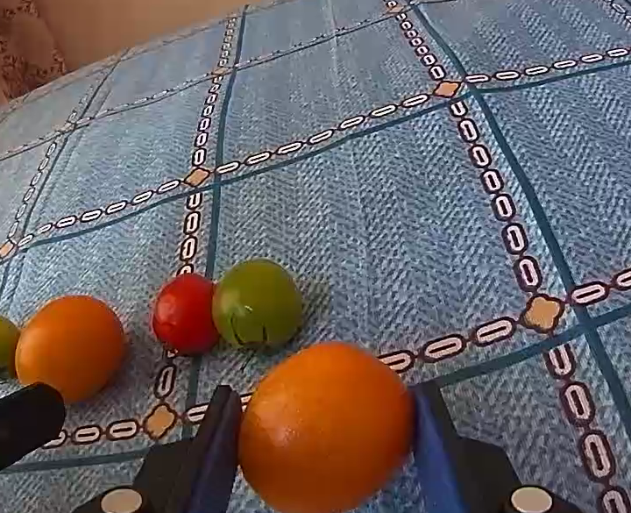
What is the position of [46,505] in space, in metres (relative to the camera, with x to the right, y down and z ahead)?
(-0.093, 0.085, 0.154)

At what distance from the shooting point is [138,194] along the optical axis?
0.867 feet

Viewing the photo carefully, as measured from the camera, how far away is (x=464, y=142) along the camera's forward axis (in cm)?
21.3

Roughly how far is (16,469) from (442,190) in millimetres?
193

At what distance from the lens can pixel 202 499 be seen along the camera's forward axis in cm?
7.9

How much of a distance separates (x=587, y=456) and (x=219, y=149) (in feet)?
0.713

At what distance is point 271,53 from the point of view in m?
0.344

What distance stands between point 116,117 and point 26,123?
0.428 feet

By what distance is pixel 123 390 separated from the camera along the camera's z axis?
0.593 ft

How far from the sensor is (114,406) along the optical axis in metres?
0.177

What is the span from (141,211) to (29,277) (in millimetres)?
68

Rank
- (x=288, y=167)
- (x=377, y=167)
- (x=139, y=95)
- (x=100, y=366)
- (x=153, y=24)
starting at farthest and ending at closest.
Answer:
(x=153, y=24) > (x=139, y=95) > (x=288, y=167) > (x=377, y=167) > (x=100, y=366)

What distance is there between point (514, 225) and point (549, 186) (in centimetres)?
2.3

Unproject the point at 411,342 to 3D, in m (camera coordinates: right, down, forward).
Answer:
(0.029, 0.026, 0.158)

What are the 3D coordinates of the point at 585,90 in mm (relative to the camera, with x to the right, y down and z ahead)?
(121, -75, 213)

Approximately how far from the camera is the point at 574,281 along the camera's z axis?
15.1 cm

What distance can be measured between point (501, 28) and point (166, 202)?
0.646 feet

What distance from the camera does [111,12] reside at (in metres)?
1.000

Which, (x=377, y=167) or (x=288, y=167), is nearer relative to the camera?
(x=377, y=167)

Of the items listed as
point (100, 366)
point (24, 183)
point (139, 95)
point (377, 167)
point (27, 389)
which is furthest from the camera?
point (139, 95)

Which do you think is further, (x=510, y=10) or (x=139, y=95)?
(x=139, y=95)

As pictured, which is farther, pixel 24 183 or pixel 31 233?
pixel 24 183

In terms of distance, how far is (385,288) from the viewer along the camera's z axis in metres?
0.175
